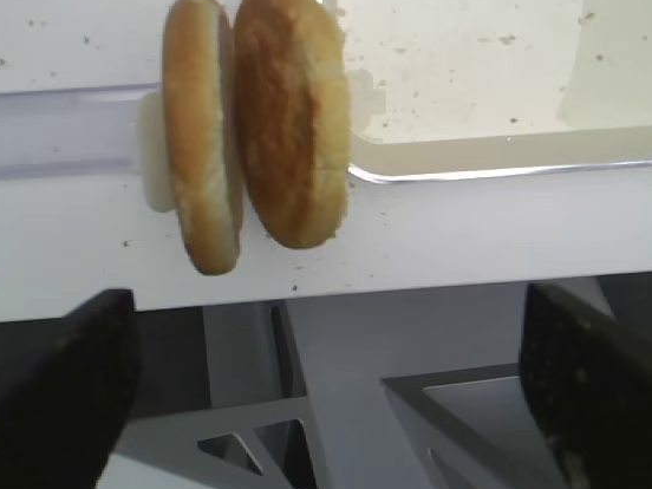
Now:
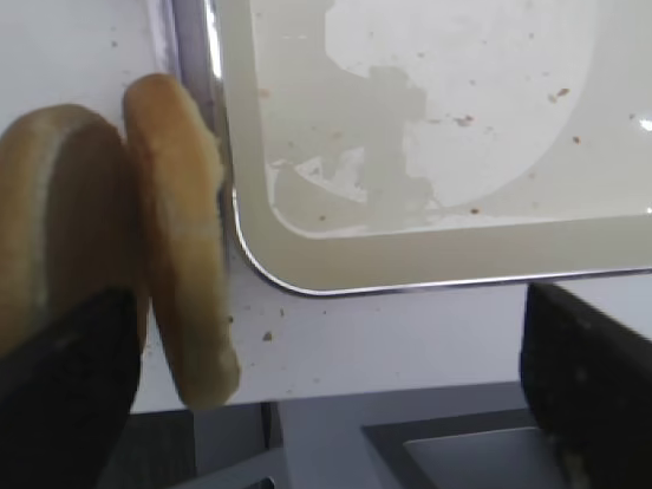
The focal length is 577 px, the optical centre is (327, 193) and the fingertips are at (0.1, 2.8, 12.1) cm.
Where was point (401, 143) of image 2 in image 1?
[455, 59]
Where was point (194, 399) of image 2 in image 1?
[310, 230]
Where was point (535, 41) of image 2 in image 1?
out of view
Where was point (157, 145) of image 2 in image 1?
[294, 14]
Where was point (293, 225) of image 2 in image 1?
[360, 131]
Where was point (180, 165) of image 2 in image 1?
[315, 27]
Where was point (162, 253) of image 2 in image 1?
[290, 104]
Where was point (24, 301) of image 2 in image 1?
[209, 115]
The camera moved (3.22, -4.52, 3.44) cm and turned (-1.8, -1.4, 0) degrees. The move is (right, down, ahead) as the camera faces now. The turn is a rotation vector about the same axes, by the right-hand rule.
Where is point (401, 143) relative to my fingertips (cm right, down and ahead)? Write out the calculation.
In image 1: (455, 59)
Lens distortion: small
Corrected for the turn = (455, 59) rotated by (1.8, 1.4, 0) degrees = (471, 39)
Disparity in y = 39 − 143 = -104 px
Pixels from centre = 39 − 193 = -154 px
Depth = (focal length × move down − pixels from centre × move ahead) / disparity = (577 × (-4.52) − (-154) × 3.44) / (-104) = (-2608.04 − (-529.76)) / (-104) = -2078.28 / (-104) = 20.0 cm
Right of the camera = (x − centre x) × depth / focal length = (401 − 327) × 20.0 / 577 = 2.6 cm
Down from the camera = (y − centre y) × depth / focal length = (143 − 193) × 20.0 / 577 = -1.7 cm
From the fingertips = (right, down, depth) − fingertips = (2.6, -1.7, 20.0) − (0.1, 2.8, 12.1) = (2.5, -4.5, 7.9) cm
If I closed now, would that point be between the fingertips? no
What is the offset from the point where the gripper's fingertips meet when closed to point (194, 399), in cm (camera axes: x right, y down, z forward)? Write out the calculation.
In image 1: (310, 230)
Lens distortion: small
Corrected for the turn = (310, 230) rotated by (1.8, 1.4, 0) degrees = (324, 212)
Disparity in y = 212 − 399 = -187 px
Pixels from centre = 212 − 193 = 19 px
Depth = (focal length × move down − pixels from centre × move ahead) / disparity = (577 × (-4.52) − 19 × 3.44) / (-187) = (-2608.04 − 65.36) / (-187) = -2673.4 / (-187) = 14.3 cm
Right of the camera = (x − centre x) × depth / focal length = (194 − 327) × 14.3 / 577 = -3.3 cm
Down from the camera = (y − centre y) × depth / focal length = (399 − 193) × 14.3 / 577 = 5.1 cm
From the fingertips = (right, down, depth) − fingertips = (-3.3, 5.1, 14.3) − (0.1, 2.8, 12.1) = (-3.4, 2.3, 2.2) cm
If I closed now, would that point be between the fingertips? no
